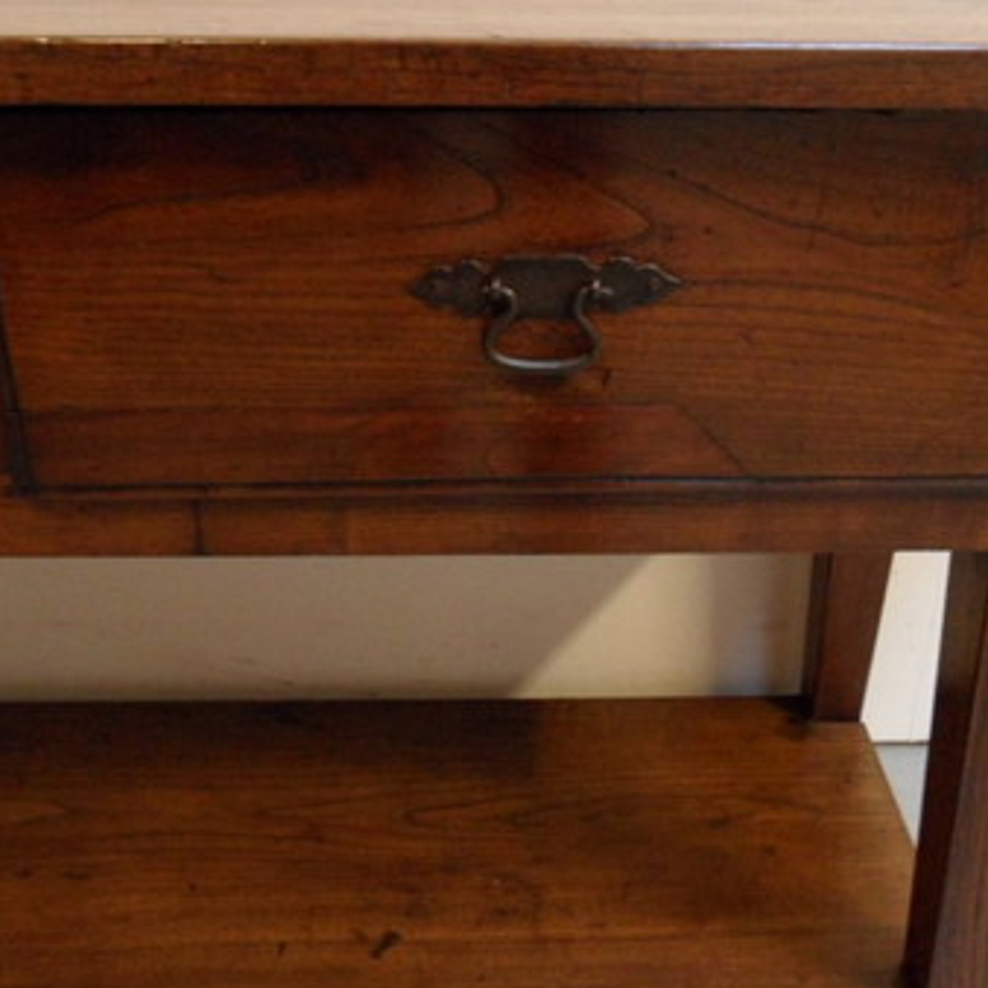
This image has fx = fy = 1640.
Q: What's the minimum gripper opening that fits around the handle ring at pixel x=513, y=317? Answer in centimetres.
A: Just about 5.0 centimetres.
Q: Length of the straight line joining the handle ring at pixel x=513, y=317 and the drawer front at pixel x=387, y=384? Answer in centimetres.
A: 6.5 centimetres
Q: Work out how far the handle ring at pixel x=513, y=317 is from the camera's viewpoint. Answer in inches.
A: That's 27.6 inches.
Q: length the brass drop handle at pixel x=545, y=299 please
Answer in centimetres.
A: Around 11.4 centimetres, longest side.
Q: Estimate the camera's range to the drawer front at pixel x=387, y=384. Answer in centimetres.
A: The camera is 72.2 centimetres from the drawer front at pixel x=387, y=384.
